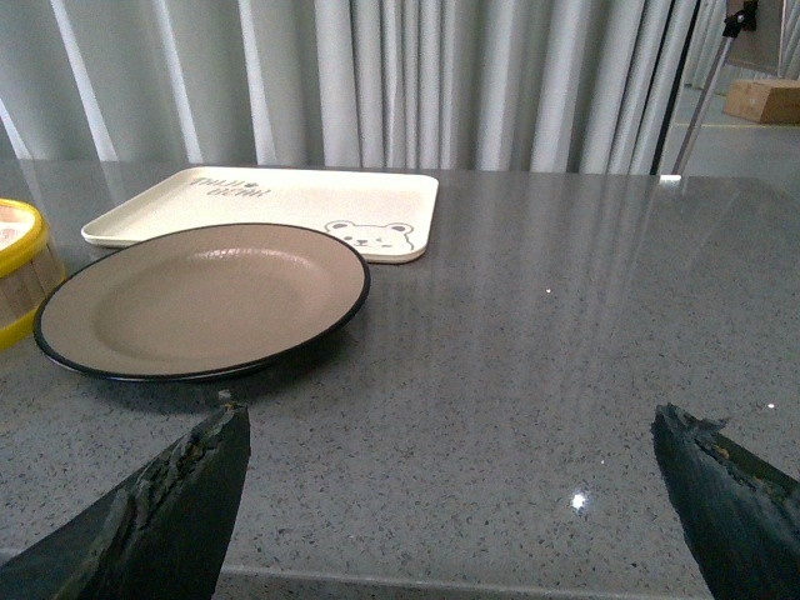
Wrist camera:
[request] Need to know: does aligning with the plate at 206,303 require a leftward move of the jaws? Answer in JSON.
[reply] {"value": true}
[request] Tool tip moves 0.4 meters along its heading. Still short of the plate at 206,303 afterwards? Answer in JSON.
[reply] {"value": false}
